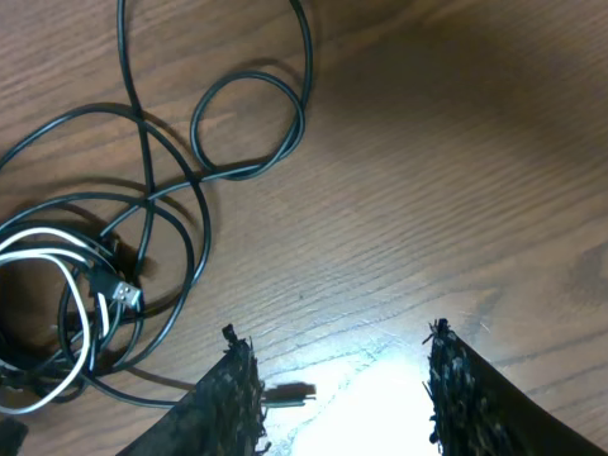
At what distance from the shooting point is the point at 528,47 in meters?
0.26

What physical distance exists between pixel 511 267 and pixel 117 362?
270 millimetres

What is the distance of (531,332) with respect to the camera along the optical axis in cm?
25.7

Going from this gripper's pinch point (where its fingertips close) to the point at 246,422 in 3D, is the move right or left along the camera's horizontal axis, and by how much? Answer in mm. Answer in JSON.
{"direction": "left", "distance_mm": 19}

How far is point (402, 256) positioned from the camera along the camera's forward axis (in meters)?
0.27

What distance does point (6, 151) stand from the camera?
0.968 feet

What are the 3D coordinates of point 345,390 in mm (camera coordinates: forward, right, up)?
(271, 28, -108)

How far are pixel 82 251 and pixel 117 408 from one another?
0.362 feet

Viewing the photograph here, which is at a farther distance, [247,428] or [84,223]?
[84,223]

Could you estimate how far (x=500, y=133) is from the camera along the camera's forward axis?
0.26m

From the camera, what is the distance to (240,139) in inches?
10.92

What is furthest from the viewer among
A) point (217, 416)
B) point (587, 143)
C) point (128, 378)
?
point (128, 378)

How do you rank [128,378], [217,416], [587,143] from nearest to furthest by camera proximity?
[217,416], [587,143], [128,378]

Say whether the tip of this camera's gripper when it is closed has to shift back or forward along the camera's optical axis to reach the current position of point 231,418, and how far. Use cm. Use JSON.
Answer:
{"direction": "back", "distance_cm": 1.7}

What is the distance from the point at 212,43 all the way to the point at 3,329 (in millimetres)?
242

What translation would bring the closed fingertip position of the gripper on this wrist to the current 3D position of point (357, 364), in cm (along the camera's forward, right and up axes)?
(17.5, 2.9, -5.6)

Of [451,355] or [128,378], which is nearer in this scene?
[451,355]

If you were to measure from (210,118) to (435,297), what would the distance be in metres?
0.19

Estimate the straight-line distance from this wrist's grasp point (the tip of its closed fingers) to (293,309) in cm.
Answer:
18.1

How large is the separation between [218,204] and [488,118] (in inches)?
7.35

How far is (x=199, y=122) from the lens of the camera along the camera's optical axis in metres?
0.28

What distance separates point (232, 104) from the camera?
0.28 m

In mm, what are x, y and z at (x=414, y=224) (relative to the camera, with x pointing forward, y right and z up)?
(265, 73, 2)

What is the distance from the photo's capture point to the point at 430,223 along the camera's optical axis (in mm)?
264

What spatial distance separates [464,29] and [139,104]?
22.1 centimetres

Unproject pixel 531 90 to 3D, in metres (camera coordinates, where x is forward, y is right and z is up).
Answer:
(0.256, 0.148, 0.090)

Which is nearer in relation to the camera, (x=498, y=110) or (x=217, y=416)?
(x=217, y=416)
